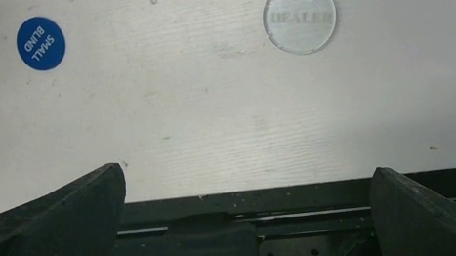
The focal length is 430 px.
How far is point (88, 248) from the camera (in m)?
0.115
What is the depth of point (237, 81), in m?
0.359
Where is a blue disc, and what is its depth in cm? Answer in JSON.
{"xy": [40, 38], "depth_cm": 38.5}
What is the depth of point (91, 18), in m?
0.374
